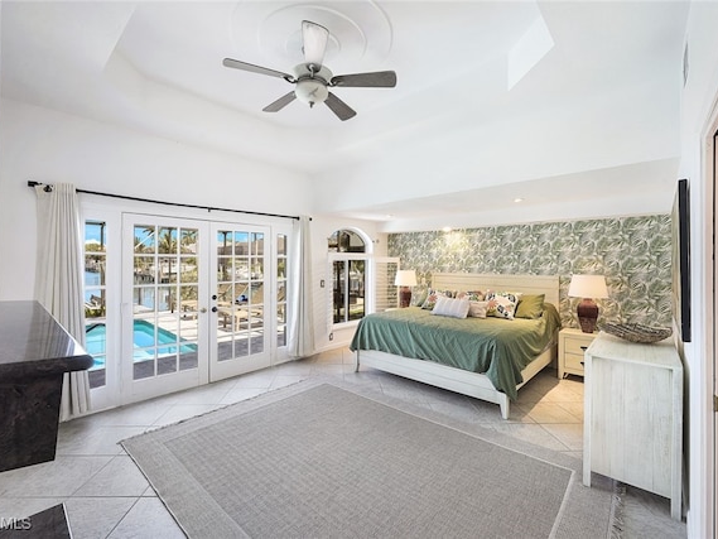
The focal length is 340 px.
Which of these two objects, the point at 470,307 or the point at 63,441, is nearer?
the point at 63,441

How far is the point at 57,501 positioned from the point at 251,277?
276 centimetres

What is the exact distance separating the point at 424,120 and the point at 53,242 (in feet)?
11.2

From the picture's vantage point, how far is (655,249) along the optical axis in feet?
13.0

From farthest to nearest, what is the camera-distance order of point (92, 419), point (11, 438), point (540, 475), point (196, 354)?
point (196, 354) → point (92, 419) → point (540, 475) → point (11, 438)

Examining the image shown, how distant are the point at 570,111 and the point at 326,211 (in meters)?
3.09

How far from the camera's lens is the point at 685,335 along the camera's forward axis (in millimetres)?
1816

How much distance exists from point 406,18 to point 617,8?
112 cm

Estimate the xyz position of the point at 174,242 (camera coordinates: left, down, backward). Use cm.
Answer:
(203, -29, -366)

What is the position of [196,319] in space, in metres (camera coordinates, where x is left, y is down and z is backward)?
(1.88, 0.58, -3.84)

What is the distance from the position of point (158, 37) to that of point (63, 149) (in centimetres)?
146

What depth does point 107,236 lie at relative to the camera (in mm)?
3189

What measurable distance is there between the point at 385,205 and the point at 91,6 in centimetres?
315

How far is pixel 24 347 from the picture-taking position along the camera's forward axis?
654 mm

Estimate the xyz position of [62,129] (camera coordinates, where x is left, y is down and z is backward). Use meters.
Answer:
(2.61, -1.23, -2.90)

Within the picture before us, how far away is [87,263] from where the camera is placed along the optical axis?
122 inches

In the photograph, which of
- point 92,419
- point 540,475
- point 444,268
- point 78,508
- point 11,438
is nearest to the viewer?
point 11,438

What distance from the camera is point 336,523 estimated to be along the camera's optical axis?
74.1 inches

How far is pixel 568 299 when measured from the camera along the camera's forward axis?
4.59 metres

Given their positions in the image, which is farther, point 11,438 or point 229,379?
point 229,379

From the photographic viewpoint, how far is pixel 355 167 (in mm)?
4481

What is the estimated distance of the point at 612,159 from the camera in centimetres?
260

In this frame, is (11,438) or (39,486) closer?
(11,438)
